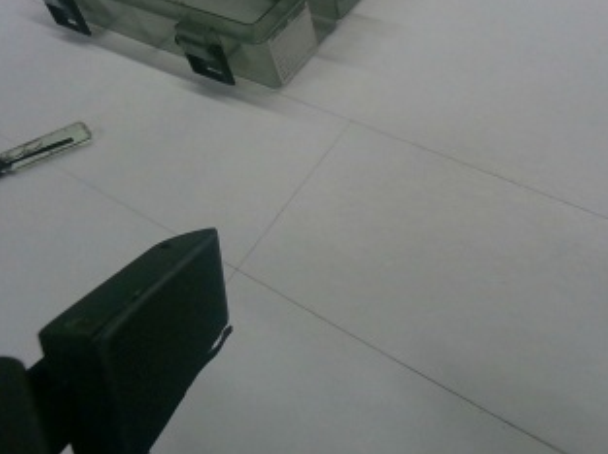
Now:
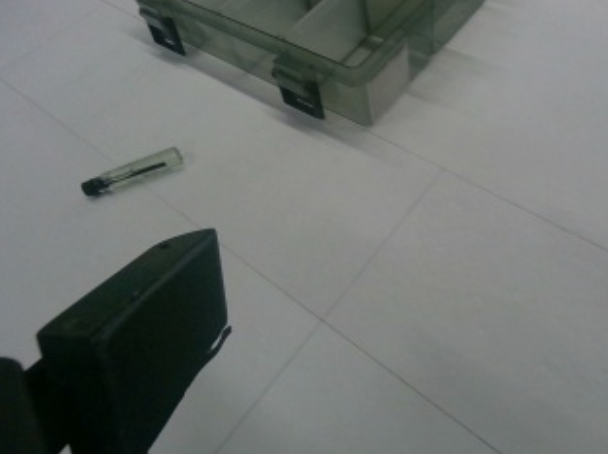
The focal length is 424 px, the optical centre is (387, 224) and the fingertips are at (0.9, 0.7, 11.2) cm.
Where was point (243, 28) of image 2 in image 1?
out of view
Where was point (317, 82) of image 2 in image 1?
[221, 45]
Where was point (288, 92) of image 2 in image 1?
[195, 59]
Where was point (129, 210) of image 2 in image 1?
[35, 188]
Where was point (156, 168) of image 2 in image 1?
[62, 144]
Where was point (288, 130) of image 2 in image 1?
[200, 99]
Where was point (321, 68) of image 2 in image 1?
[222, 30]
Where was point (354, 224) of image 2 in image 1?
[267, 178]
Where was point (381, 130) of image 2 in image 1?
[291, 92]
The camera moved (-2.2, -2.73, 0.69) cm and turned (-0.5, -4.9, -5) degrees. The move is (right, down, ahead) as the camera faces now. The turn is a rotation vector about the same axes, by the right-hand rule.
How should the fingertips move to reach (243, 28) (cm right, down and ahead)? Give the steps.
Match in image 1: out of view, so can't triangulate
Estimated depth ≈ 21.3 cm
Right of the camera ≈ -7.3 cm
Down from the camera ≈ -10.0 cm
Offset = (right, down, depth) − fingertips = (-7.3, -10.0, 21.3) − (0.9, 0.7, 11.2) = (-8.2, -10.7, 10.1) cm
Between the fingers? no
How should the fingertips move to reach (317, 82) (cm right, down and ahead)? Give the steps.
Match in image 1: (221, 45)
Lens distortion: small
Without the rotation = (221, 45) rotated by (0.5, 4.9, 5) degrees = (277, 34)
Parallax in y = 34 − 82 = -48 px
Pixels from centre = 34 − 224 = -190 px
Depth = (focal length × move down − pixels from centre × move ahead) ÷ parallax = (424 × (-2.73) − (-190) × 0.69) ÷ (-48) = (-1157.52 − (-131.1)) ÷ (-48) = -1026.42 ÷ (-48) = 21.4 cm
Right of the camera = (x − centre x) × depth ÷ focal length = (317 − 387) × 21.4 ÷ 424 = -3.5 cm
Down from the camera = (y − centre y) × depth ÷ focal length = (82 − 224) × 21.4 ÷ 424 = -7.2 cm
Offset = (right, down, depth) − fingertips = (-3.5, -7.2, 21.4) − (0.9, 0.7, 11.2) = (-4.4, -7.9, 10.2) cm
Between the fingers? no
